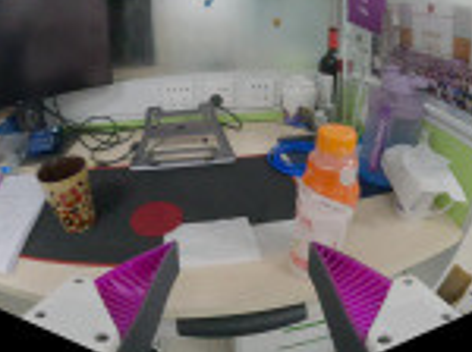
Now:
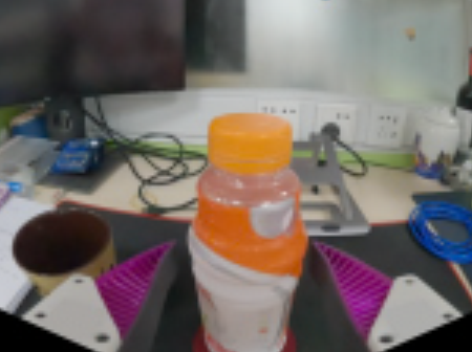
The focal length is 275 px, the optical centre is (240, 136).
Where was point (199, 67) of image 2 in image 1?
[122, 64]
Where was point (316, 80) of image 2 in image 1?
[204, 64]
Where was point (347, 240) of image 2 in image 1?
[218, 167]
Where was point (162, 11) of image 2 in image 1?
[93, 31]
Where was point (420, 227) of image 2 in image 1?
[274, 157]
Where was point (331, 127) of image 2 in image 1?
[216, 97]
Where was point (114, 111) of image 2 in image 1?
[66, 105]
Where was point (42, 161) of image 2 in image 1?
[21, 148]
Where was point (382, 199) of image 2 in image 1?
[253, 142]
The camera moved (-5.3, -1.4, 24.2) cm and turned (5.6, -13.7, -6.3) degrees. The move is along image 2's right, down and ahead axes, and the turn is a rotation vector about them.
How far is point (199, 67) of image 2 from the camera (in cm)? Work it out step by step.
Same point in image 1: (122, 64)
Lens distortion: too large to triangulate
Estimated depth ≈ 56.1 cm
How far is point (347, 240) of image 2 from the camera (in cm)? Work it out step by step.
Same point in image 1: (218, 167)
Lens distortion: too large to triangulate
Estimated depth ≈ 32.7 cm
